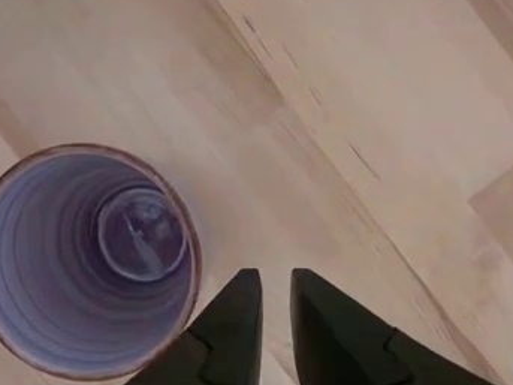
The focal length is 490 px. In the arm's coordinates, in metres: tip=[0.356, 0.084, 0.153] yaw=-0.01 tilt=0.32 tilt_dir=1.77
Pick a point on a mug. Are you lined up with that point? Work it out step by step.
Mug: pixel (78, 250)
Where the gripper would land: (275, 222)
Gap right in the image ≈ -0.100 m
Gap up in the image ≈ -0.012 m
Image right, in the arm's axes = (cos(yaw), sin(yaw)) = (cos(-0.01), sin(-0.01)) = (1.000, -0.010)
Image up, in the arm's axes = (-sin(yaw), cos(yaw)) = (0.010, 1.000)
Move = gap right × image right + gap up × image up = -0.100 × (1.000, -0.010) + (-0.012) × (0.010, 1.000) = (-0.100, -0.011) m
Target = tip + move = (0.356, 0.084) + (-0.100, -0.011) = (0.256, 0.073) m
Distance to move = √((-0.100)² + (-0.011)²) = 0.101 m
Lined up (within 0.02 m)? 0.101 ≥ 0.02, so no
